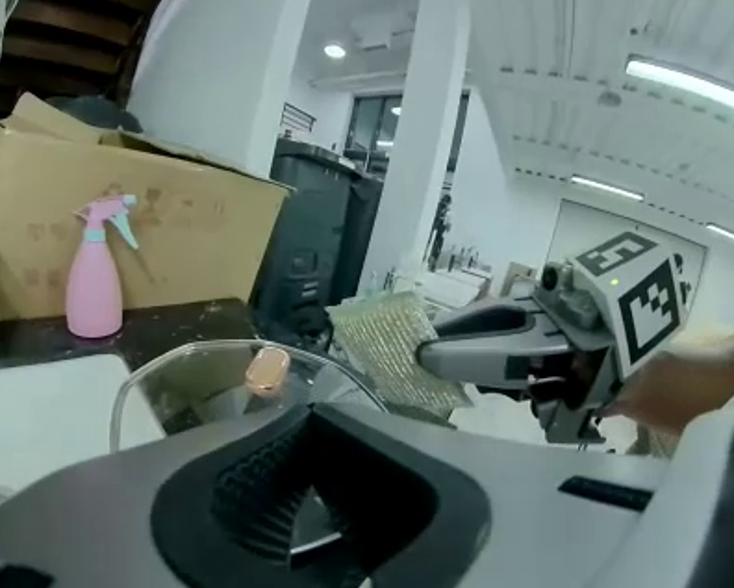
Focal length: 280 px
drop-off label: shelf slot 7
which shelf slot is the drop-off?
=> The drop-off is shelf slot 7.
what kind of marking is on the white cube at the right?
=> black-and-white square fiducial tags
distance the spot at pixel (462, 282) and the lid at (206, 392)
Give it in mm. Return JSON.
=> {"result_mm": 2359}
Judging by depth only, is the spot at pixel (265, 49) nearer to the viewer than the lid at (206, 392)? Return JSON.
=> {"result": false}
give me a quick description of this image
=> A wrist or gripper camera view of a cluttered indoor workspace with a pink spray bottle, a cardboard box, a clear rounded item, dark bins and another gripper-like device carrying black-and-white markers.
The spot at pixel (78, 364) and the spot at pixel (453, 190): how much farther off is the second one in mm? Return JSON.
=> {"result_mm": 4352}
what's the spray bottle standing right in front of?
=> a cardboard box
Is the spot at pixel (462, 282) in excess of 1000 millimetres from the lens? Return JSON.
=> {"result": true}
